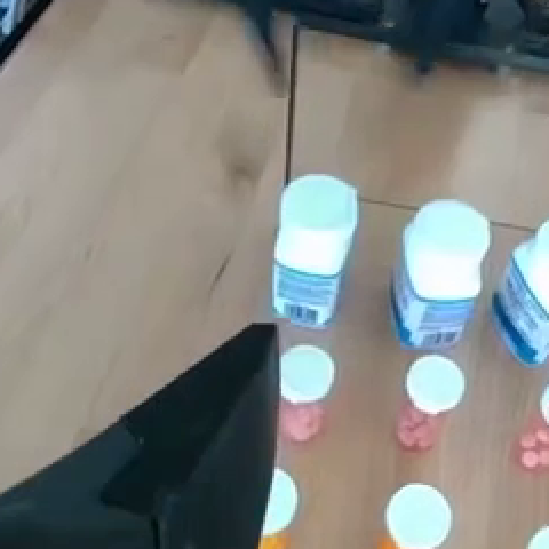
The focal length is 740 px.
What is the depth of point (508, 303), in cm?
41.6
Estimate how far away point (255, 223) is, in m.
0.529
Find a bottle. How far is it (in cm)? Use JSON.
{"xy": [321, 200], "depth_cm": 38.3}
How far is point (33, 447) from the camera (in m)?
0.412
